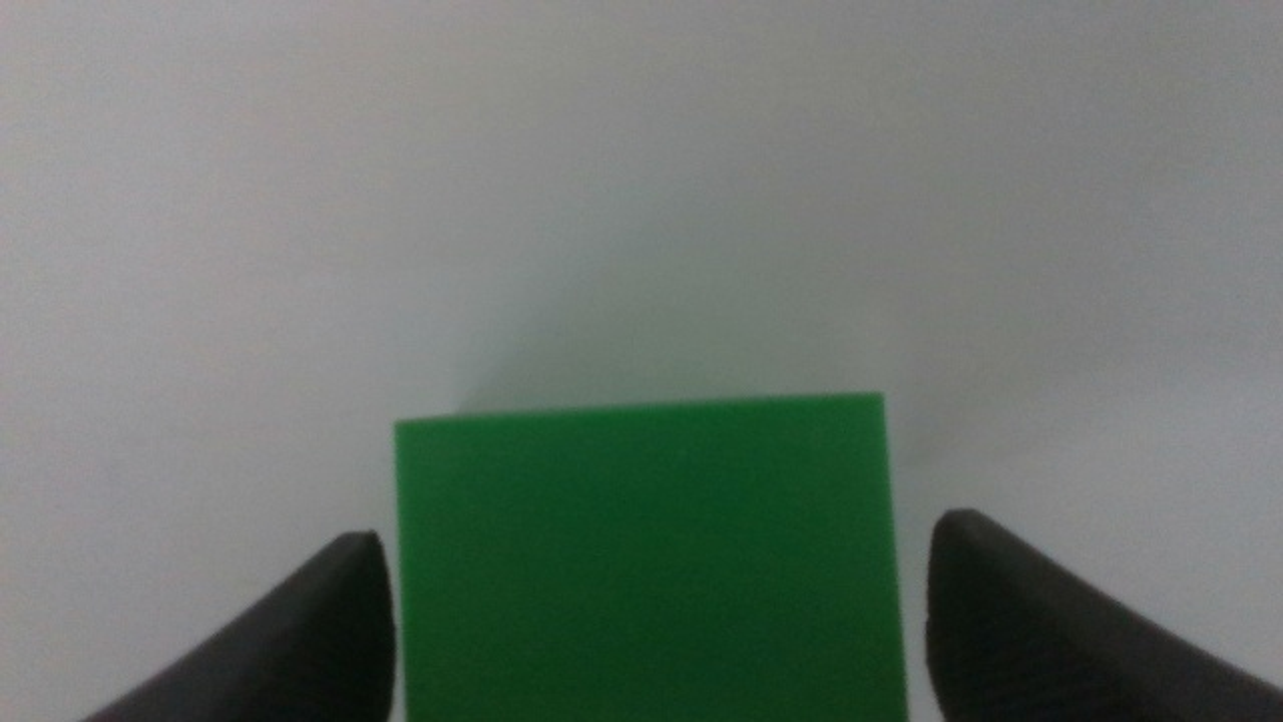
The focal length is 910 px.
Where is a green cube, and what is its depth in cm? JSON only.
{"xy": [642, 552], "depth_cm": 10.4}
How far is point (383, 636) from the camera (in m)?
0.112
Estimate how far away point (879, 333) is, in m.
0.160
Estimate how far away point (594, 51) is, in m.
0.160
